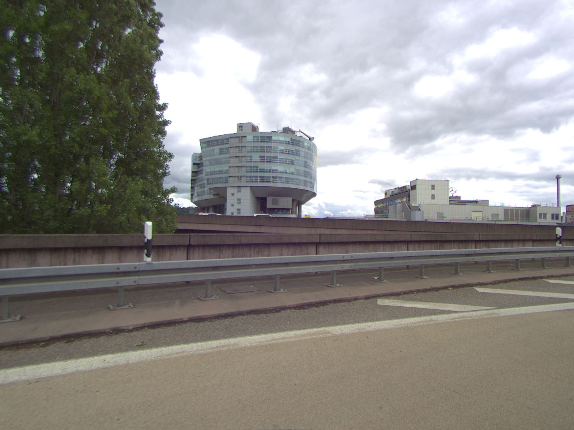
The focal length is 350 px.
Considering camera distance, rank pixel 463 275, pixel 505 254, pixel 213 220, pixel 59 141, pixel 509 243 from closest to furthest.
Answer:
pixel 463 275
pixel 505 254
pixel 59 141
pixel 509 243
pixel 213 220

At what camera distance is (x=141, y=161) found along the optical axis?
12.7m

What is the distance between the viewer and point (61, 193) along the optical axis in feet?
35.9

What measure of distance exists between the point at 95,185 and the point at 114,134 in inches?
92.7

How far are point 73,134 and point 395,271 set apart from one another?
32.3 feet

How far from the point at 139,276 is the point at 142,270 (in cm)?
12

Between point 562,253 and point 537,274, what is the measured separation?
5.43m

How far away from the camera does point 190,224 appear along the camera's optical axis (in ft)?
125

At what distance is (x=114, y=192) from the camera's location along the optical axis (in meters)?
12.4

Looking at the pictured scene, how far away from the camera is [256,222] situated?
36.1m

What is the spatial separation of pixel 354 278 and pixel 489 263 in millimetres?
5669

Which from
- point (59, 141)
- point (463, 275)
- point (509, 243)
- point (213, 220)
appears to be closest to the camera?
point (463, 275)

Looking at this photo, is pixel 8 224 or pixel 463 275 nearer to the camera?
pixel 463 275

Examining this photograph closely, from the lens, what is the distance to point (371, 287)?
22.9ft

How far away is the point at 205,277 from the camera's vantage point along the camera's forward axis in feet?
18.0

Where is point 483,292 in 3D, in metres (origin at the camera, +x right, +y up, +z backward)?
(3.91, -1.50, -7.04)

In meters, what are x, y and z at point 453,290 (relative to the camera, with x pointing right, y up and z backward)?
(3.37, -1.48, -7.16)

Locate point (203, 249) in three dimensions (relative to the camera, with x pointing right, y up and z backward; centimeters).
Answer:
(-162, -64, -683)

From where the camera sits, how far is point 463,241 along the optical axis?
10.9m

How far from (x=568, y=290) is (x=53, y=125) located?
15.3 metres

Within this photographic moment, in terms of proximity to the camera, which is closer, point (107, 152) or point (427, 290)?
point (427, 290)

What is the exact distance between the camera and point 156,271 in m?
5.18

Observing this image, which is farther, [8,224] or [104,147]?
[104,147]
